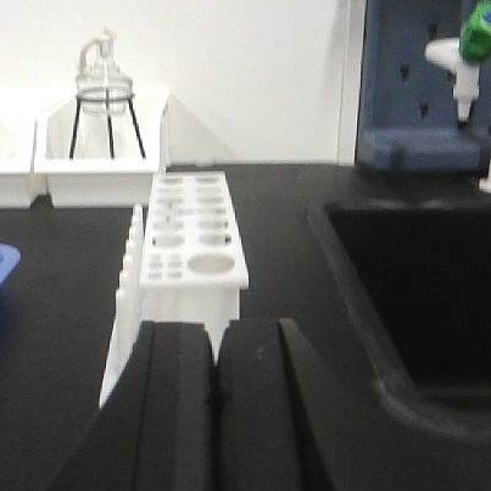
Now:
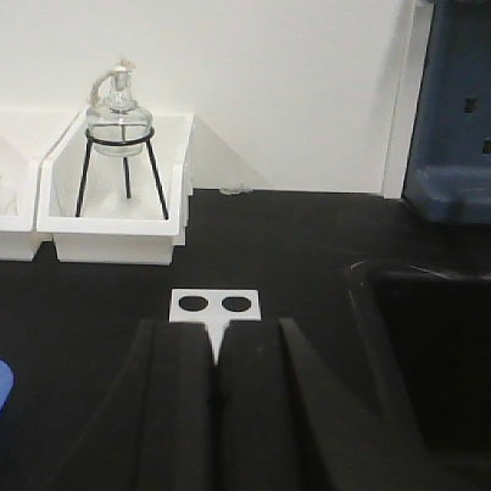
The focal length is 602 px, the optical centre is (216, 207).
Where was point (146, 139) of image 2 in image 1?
[128, 99]
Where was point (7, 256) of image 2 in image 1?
[8, 204]
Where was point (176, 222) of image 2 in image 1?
[155, 162]
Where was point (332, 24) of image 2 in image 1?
[283, 10]
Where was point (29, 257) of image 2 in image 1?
[27, 205]
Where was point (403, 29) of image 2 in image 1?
[344, 13]
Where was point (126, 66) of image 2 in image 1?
[109, 34]
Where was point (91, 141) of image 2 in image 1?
[80, 101]
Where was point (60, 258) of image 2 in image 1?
[55, 205]
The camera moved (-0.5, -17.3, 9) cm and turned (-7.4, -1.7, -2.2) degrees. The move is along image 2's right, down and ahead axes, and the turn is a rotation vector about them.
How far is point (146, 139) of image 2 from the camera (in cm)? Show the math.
In image 1: (128, 99)
Lens distortion: small
Corrected for the turn = (128, 99) rotated by (7.4, 1.7, 2.2) degrees = (149, 14)
Shift in y = 14 - 139 = -125 px
Pixels from centre = 14 - 207 = -193 px
Depth = (focal length * move down - pixels from centre * move ahead) / shift = (602 * (-17.3) - (-193) * 9) / (-125) = (-10414.6 - (-1737)) / (-125) = -8677.6 / (-125) = 69.4 cm
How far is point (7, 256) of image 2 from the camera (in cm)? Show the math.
In image 1: (8, 204)
Lens distortion: small
Corrected for the turn = (8, 204) rotated by (7.4, 1.7, 2.2) degrees = (28, 119)
Shift in y = 119 - 256 = -137 px
Pixels from centre = 119 - 207 = -88 px
Depth = (focal length * move down - pixels from centre * move ahead) / shift = (602 * (-17.3) - (-88) * 9) / (-137) = (-10414.6 - (-792)) / (-137) = -9622.6 / (-137) = 70.2 cm
